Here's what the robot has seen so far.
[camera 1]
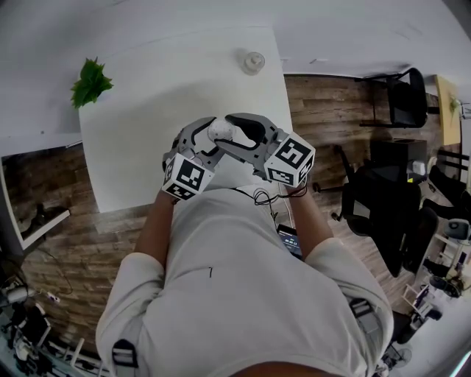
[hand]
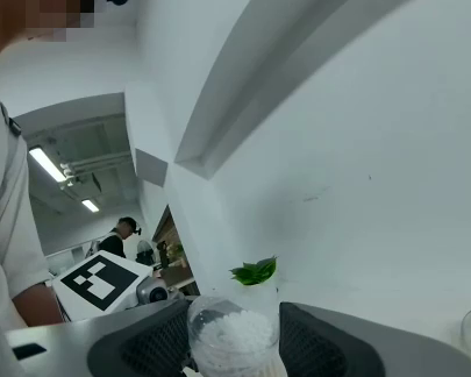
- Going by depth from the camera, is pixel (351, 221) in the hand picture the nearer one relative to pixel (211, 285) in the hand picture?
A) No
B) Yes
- B
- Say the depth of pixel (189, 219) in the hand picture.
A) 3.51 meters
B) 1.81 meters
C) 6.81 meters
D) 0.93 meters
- D
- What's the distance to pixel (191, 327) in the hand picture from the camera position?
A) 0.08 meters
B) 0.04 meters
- A
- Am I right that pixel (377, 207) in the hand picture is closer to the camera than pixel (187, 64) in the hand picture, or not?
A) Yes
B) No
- A
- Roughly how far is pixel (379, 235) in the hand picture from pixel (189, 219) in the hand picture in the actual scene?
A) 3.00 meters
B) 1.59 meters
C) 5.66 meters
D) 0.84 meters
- D
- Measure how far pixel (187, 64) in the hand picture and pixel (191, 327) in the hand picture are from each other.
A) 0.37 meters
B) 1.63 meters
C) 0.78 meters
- C
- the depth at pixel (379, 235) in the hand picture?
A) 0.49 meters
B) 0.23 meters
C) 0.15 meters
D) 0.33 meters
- D
